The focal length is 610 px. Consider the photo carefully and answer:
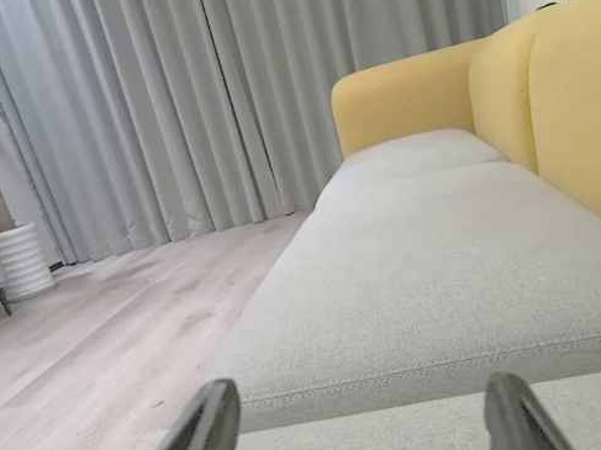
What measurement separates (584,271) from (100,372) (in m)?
1.566

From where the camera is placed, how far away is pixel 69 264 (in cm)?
410.1

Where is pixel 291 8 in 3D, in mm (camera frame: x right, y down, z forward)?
(-35, -1158, 3621)

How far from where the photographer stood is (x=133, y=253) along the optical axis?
389.3 centimetres

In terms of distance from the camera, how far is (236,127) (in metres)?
3.791

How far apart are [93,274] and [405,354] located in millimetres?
3219

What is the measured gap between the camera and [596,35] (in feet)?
3.078

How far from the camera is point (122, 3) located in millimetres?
3749

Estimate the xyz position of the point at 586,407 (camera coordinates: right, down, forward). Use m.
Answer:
(0.175, 0.109, 0.346)

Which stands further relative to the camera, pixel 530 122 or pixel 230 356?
pixel 530 122

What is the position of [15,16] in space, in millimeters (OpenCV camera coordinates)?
(-1602, -1151, 3858)

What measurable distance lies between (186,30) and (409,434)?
142.98 inches

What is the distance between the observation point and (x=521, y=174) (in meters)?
1.272

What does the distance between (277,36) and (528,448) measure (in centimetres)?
373.2

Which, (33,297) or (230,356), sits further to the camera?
(33,297)

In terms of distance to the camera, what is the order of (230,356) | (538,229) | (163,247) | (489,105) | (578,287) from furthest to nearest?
(163,247), (489,105), (538,229), (230,356), (578,287)

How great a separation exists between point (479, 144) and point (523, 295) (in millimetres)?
1411

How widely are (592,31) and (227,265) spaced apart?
2.123m

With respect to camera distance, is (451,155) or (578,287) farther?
(451,155)

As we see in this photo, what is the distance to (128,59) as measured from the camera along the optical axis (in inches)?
149.89

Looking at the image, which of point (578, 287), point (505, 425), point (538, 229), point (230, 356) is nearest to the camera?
point (505, 425)

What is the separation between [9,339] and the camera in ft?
8.413

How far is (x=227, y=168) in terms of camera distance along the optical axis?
384.5 cm
